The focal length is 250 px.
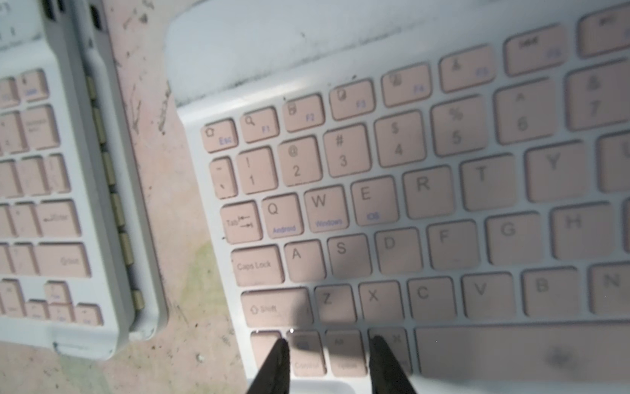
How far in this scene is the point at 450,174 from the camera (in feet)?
0.249

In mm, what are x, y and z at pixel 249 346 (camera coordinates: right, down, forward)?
(-27, 58, 105)

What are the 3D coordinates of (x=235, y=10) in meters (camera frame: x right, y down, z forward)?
(-0.027, -0.059, 0.089)

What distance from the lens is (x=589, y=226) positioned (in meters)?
0.069

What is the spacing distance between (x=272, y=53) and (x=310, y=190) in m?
0.045

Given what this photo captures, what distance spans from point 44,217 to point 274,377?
114mm

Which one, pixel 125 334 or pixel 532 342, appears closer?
pixel 532 342

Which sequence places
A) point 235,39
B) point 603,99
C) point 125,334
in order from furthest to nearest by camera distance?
point 125,334 > point 235,39 > point 603,99

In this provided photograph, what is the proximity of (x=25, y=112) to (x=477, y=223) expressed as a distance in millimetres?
168

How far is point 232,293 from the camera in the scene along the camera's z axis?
102 millimetres

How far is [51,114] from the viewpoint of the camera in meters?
0.101

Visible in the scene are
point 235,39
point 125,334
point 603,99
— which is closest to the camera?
point 603,99

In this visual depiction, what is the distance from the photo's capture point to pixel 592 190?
68mm

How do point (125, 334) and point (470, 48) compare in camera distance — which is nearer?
point (470, 48)

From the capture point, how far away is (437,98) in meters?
0.074

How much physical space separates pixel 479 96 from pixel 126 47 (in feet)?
0.427

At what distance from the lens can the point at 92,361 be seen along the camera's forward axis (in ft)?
0.477

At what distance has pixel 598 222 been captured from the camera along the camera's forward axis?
0.223 ft

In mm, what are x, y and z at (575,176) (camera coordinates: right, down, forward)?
(72, -5, 68)

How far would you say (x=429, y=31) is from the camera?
0.242 ft

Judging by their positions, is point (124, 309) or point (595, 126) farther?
point (124, 309)

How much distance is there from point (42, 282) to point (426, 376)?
0.161m
